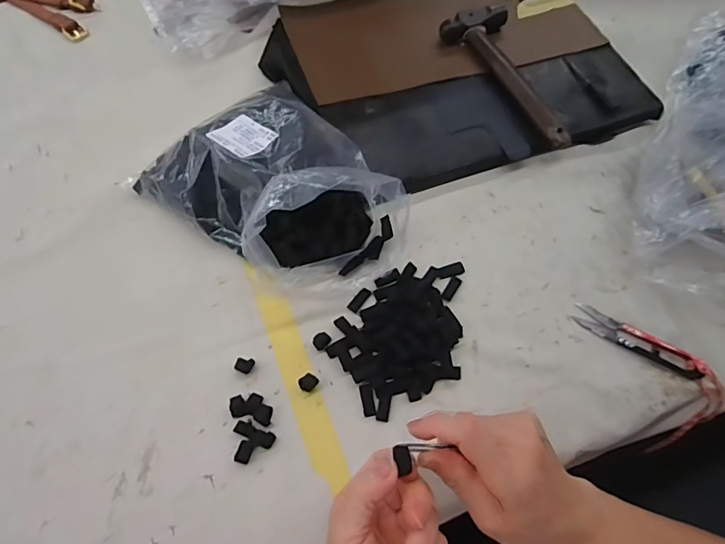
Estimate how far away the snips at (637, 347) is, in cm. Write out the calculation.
Endpoints: (579, 309), (703, 374)
Actual size ≈ 11.7 cm
Size in pixels = sqrt((703 - 579)^2 + (374 - 309)^2) = 140 px
Focal length ≈ 450 px
Depth = focal length * actual size / size in pixels = 450 * 11.7 / 140 = 37.6 cm
